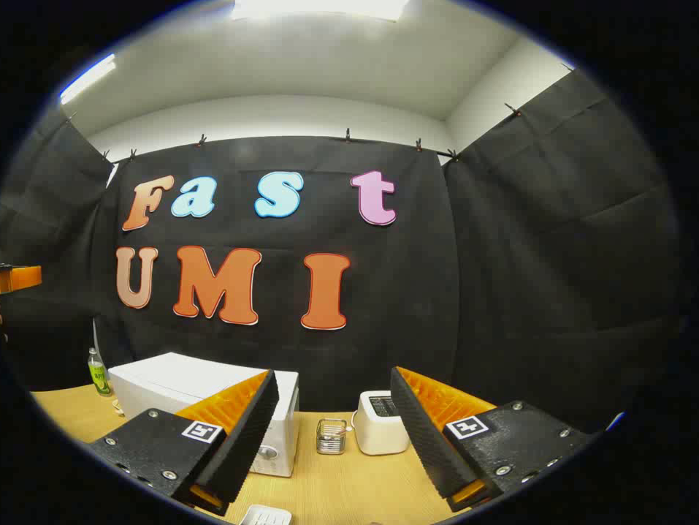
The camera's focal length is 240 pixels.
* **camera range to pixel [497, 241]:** 76.5 centimeters.
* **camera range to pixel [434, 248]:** 89.8 centimeters.
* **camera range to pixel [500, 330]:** 64.5 centimeters.
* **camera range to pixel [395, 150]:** 104.4 centimeters.
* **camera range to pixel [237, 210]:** 80.0 centimeters.
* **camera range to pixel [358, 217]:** 87.2 centimeters.
